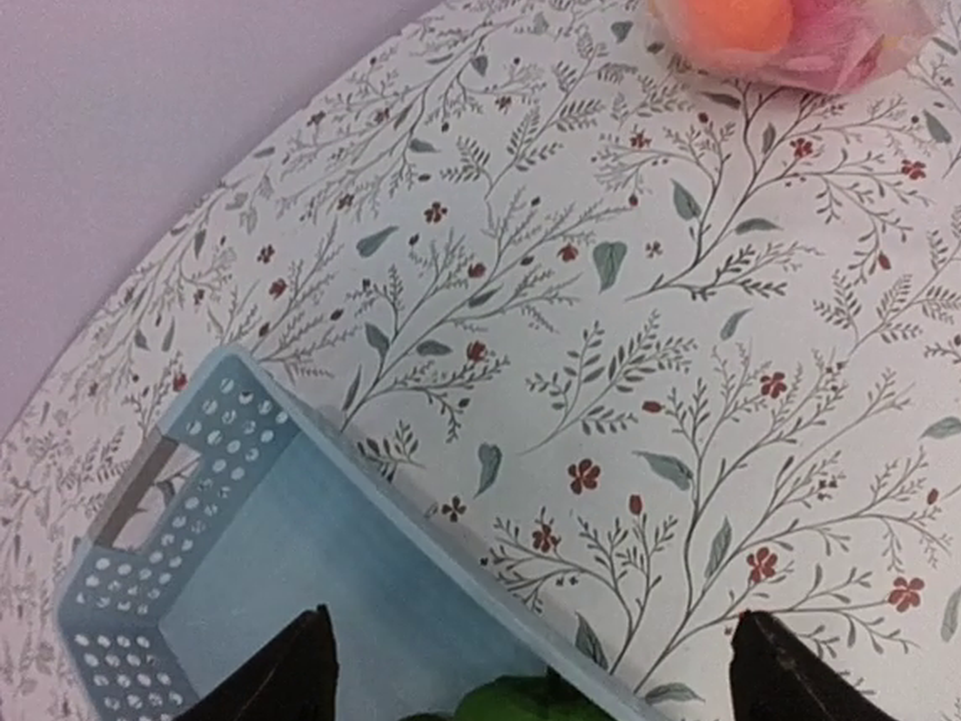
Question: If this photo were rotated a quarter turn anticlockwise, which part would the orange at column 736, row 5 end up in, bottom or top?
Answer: top

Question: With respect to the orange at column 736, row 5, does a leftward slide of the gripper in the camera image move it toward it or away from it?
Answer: away from it

